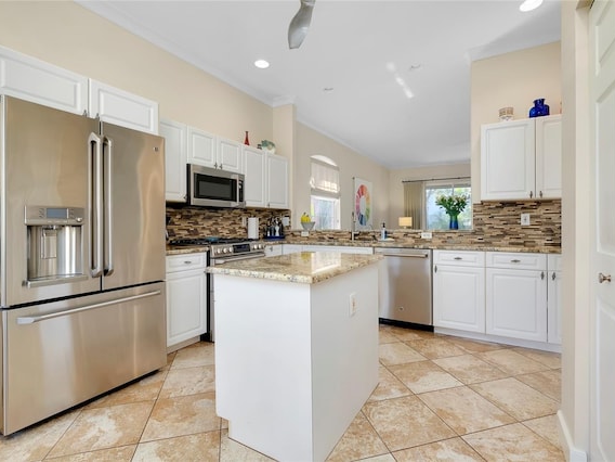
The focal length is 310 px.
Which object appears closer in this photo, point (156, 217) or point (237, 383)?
point (237, 383)

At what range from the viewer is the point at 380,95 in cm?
425

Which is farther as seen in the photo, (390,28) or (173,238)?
(173,238)

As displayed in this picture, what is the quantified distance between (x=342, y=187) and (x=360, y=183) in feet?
2.78

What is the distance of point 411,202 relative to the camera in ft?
27.8

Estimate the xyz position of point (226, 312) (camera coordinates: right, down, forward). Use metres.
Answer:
(-0.41, 0.42, 1.63)

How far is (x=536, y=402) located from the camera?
1.93m

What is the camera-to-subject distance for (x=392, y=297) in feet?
11.4

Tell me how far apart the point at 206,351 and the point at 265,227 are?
2.01 m

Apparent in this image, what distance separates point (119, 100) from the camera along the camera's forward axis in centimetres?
233

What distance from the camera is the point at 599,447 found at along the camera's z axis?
4.05ft

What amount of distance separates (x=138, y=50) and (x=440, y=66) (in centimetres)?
307

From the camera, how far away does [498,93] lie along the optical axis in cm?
319

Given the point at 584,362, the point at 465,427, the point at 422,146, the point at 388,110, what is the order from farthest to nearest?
the point at 422,146 > the point at 388,110 > the point at 465,427 > the point at 584,362

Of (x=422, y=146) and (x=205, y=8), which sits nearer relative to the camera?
(x=205, y=8)

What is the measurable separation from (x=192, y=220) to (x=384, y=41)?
268cm

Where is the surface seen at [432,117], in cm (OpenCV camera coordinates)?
(203, -183, 505)

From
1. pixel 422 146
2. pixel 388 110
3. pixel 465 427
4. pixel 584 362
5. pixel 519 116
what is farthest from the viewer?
pixel 422 146

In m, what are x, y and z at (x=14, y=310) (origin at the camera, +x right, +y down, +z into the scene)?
(-1.54, 0.42, 1.71)

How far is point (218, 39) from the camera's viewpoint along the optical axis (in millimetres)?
3038

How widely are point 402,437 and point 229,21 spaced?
3.32 meters

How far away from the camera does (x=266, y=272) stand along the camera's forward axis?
56.7 inches

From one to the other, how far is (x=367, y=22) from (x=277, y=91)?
1.74 metres
